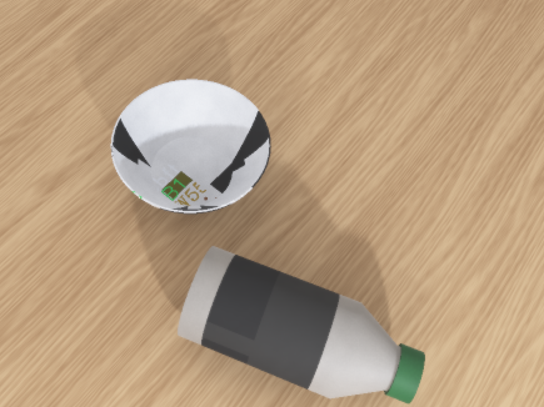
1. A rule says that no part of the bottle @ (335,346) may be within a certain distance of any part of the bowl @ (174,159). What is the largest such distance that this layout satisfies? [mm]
23 millimetres
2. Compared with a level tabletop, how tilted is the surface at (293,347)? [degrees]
38 deg
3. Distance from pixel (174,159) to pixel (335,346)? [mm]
185 millimetres
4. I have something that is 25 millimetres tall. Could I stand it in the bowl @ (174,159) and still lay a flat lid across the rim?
yes
